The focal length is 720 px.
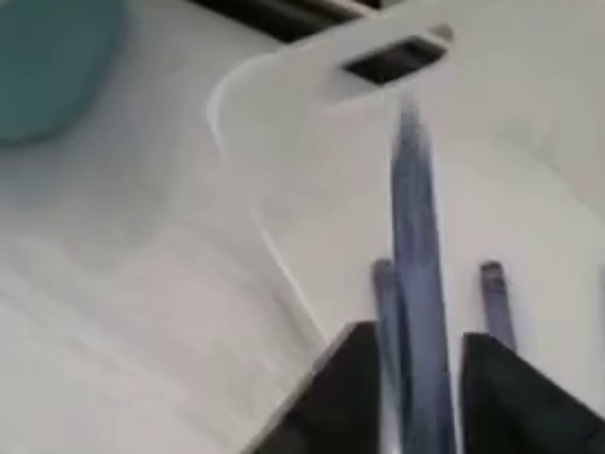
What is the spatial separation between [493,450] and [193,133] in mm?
293

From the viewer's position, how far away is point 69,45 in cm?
31.4

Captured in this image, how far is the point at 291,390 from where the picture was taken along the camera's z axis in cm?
27.7

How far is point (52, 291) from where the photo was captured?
12.56 inches

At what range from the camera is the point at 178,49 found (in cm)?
37.6

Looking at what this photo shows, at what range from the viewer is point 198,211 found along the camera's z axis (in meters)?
0.34

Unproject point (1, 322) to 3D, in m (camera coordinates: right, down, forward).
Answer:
(-0.126, 0.040, 0.311)

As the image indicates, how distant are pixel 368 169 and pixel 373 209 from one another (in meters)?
0.02

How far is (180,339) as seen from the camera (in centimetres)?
29.6

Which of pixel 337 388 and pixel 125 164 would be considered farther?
pixel 125 164

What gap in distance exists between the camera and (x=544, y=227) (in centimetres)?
28.8

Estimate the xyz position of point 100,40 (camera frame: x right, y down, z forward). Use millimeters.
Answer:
(-92, -85, 339)

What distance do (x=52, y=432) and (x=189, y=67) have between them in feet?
0.62

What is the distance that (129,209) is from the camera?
34.6cm

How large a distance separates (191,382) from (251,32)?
184 mm

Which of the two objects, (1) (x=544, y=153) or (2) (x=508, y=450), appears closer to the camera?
(2) (x=508, y=450)

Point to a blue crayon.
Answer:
(408, 286)

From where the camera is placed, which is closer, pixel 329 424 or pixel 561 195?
pixel 329 424
